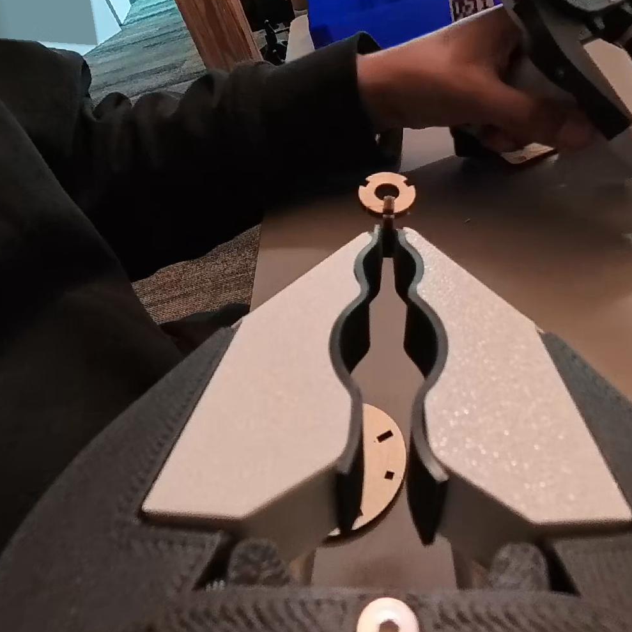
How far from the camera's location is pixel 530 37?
8.05 inches

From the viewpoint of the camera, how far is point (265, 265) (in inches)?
12.18

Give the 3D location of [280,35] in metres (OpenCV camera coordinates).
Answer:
(-0.151, -1.307, 2.346)

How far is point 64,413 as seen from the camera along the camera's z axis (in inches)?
9.41

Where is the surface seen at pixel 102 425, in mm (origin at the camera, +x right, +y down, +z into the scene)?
(-89, 46, 243)

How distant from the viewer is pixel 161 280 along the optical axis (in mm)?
1659

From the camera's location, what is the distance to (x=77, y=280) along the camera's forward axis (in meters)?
0.293

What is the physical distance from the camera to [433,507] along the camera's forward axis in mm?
75

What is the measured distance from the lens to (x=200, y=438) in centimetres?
7.9

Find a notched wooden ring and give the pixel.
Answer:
(386, 193)

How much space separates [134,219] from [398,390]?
0.228m

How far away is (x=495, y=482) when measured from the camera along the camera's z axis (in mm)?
67

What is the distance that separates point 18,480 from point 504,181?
0.271m
